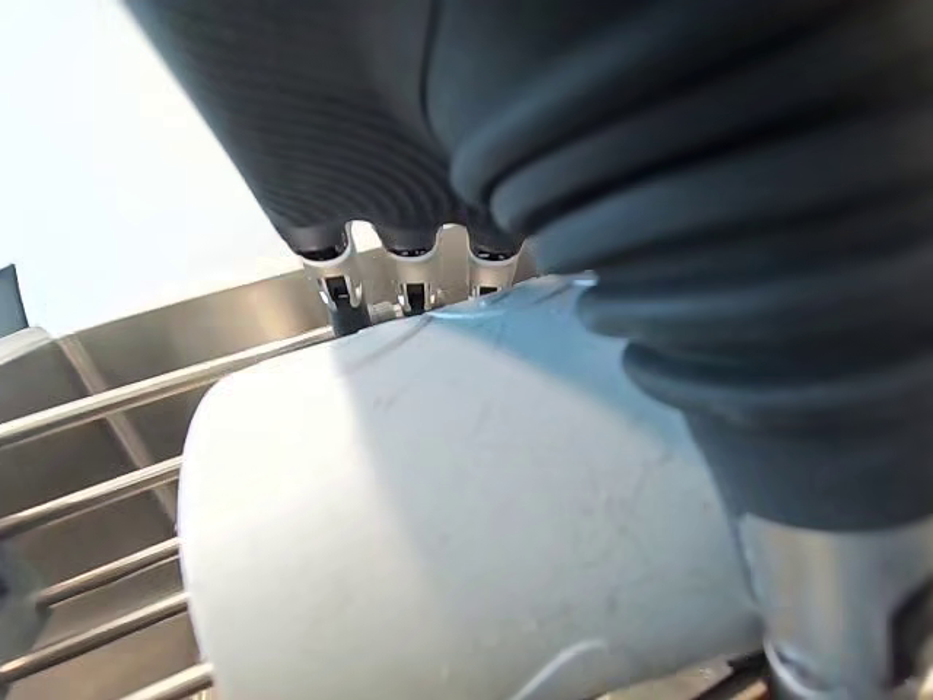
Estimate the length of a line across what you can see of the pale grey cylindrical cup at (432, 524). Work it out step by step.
True size ≈ 7.6 cm
Edges: (187, 595), (695, 449)
Size in pixels = sqrt((695 - 187)^2 + (595 - 449)^2) = 529 px
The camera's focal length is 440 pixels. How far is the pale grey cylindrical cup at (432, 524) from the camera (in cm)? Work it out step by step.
Depth = focal length * true size / size in pixels = 440 * 7.6 / 529 = 6.3 cm
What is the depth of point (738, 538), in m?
0.068
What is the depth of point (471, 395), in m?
0.074
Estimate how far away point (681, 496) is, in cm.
6.7
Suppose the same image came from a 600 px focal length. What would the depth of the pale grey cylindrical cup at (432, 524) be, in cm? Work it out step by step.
Depth = focal length * true size / size in pixels = 600 * 7.6 / 529 = 8.6 cm
